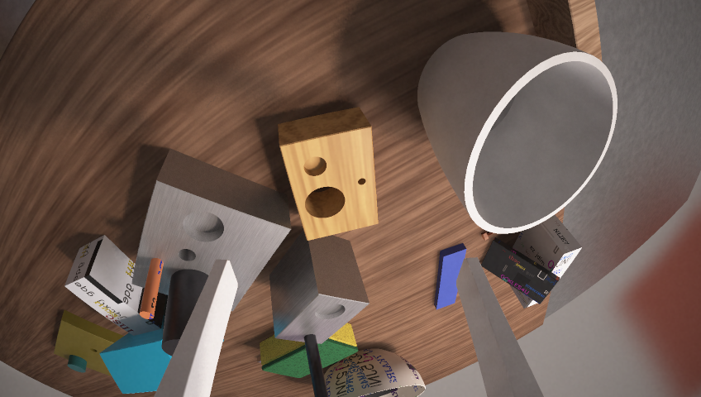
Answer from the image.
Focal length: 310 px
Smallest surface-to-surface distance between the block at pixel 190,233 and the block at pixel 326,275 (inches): 1 in
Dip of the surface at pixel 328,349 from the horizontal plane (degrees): 0°
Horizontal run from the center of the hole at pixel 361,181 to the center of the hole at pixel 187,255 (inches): 5 in
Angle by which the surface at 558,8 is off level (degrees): 90°
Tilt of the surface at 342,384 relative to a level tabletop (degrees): 78°
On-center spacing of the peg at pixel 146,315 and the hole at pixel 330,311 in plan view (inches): 5 in
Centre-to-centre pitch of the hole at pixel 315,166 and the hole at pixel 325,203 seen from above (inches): 1 in
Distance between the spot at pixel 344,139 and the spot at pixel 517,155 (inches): 5 in
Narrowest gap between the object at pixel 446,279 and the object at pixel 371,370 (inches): 4 in
